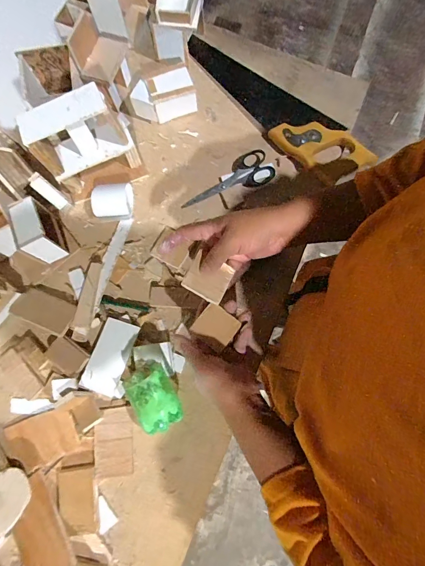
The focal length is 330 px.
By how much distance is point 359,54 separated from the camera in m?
1.584

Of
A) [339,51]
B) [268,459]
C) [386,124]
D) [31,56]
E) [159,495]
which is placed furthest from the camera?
[339,51]

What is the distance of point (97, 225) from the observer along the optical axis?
540 millimetres

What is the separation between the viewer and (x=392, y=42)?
1750 mm

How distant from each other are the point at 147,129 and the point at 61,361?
39.9 cm

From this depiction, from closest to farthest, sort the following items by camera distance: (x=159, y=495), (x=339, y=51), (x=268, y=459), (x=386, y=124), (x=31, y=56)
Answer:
(x=268, y=459)
(x=159, y=495)
(x=31, y=56)
(x=386, y=124)
(x=339, y=51)

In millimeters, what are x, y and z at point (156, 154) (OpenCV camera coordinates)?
(-94, -217, 565)

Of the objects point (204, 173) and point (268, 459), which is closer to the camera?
point (268, 459)

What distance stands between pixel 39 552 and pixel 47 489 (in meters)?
0.067

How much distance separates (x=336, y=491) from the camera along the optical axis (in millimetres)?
262

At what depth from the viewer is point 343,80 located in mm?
592

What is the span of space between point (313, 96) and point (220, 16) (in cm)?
164.5

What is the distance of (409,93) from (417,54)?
421 millimetres

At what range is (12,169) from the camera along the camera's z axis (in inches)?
20.50

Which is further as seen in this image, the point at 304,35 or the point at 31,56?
the point at 304,35

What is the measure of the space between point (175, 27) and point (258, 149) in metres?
0.228

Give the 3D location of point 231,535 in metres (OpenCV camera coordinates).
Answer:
(0.068, 0.890, 1.190)

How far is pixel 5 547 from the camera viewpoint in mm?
459

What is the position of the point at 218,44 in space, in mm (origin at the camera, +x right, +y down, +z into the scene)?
(10, -437, 608)

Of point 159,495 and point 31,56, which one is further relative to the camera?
point 31,56

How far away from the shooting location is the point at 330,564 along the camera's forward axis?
0.326m

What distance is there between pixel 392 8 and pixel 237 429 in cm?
231.3

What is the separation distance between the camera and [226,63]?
602 millimetres
